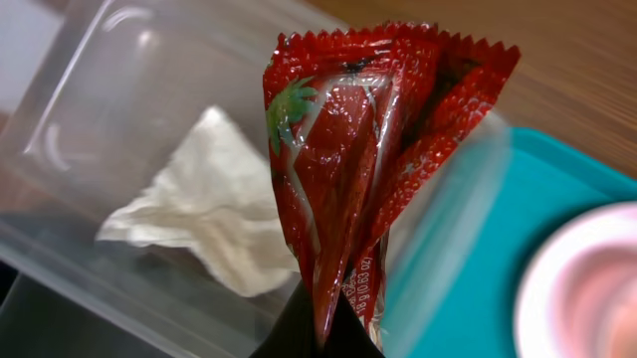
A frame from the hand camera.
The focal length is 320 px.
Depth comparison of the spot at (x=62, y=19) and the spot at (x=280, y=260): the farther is the spot at (x=62, y=19).
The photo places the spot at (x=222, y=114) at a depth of 24.4 centimetres.
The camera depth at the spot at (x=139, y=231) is 21.3 centimetres.
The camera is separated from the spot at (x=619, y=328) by 25.0 centimetres.
